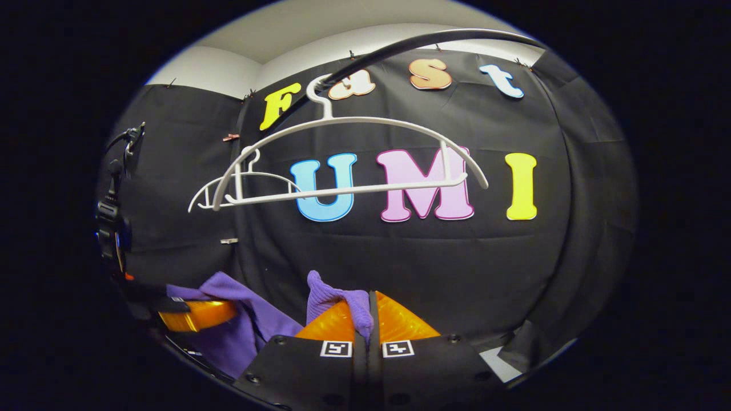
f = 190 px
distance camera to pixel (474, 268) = 0.594 meters
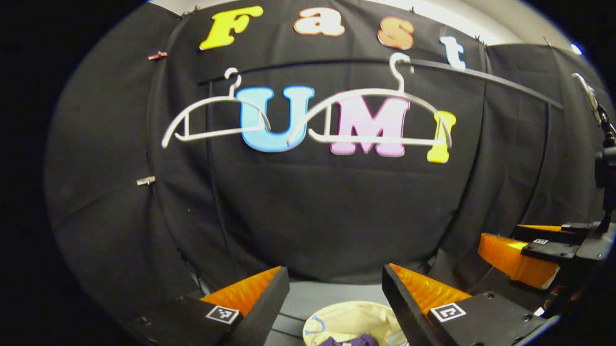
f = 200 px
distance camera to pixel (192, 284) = 0.872 meters
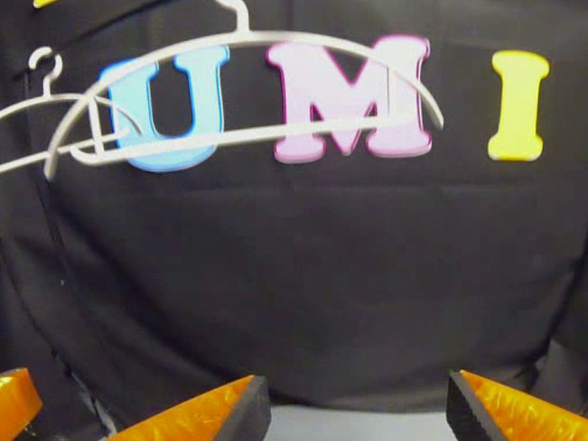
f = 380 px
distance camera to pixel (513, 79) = 0.706 meters
